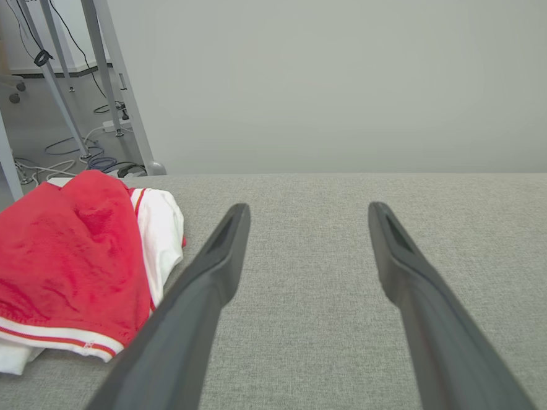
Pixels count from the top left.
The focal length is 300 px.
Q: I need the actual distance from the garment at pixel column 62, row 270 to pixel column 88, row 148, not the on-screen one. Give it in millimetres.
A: 1427 mm
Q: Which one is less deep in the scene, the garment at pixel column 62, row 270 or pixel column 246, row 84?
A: the garment at pixel column 62, row 270
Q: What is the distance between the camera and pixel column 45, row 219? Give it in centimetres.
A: 26.7 cm
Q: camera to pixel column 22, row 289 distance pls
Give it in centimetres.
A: 23.6 cm
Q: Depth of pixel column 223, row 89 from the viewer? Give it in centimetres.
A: 62.0 cm
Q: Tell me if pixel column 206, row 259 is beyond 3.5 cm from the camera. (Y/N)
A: Y
